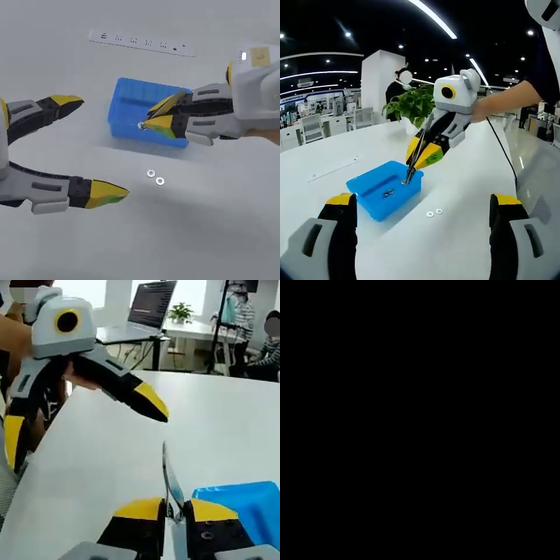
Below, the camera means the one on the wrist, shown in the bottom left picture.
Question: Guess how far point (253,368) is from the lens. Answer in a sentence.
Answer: The camera is 1800 mm from point (253,368).

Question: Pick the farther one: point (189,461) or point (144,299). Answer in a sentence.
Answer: Point (144,299) lies farther out.

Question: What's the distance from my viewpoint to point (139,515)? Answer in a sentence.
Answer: The camera is 89 mm from point (139,515).

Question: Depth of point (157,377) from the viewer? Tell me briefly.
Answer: 665 mm from the camera.

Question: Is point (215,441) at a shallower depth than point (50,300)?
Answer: No.

